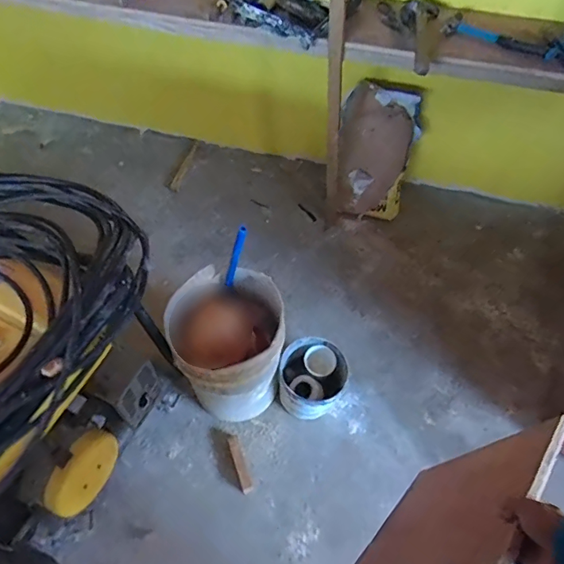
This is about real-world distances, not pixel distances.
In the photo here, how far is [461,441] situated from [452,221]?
1040 millimetres

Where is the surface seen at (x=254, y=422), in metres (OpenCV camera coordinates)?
(-0.084, 0.432, 1.392)

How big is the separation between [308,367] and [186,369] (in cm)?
39.4

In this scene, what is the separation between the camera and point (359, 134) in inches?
66.52

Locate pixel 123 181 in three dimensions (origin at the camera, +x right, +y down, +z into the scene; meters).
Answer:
(-0.763, -0.483, 2.181)

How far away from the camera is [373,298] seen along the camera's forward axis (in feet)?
5.748

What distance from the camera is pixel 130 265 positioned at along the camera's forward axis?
0.902m

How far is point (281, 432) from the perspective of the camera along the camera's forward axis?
54.46 inches

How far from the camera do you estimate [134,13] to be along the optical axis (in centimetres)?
141.6

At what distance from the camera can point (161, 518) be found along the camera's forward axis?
4.163ft

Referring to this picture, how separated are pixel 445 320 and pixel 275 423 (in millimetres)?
778

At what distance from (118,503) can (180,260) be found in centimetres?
86.0

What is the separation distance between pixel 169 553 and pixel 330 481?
0.479 meters

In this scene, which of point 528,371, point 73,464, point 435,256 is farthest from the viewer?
point 435,256

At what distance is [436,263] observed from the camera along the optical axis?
5.782 ft

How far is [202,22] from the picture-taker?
137.2 centimetres

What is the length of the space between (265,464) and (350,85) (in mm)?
1346

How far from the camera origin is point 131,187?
2.194m

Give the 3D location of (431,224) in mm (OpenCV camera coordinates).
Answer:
(683, -262, 2074)

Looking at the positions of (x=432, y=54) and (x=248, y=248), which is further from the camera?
(x=248, y=248)

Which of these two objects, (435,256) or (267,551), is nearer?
(267,551)

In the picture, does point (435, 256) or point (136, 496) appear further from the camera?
point (435, 256)

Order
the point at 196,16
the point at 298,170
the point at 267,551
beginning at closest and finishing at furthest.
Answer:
the point at 267,551 < the point at 196,16 < the point at 298,170
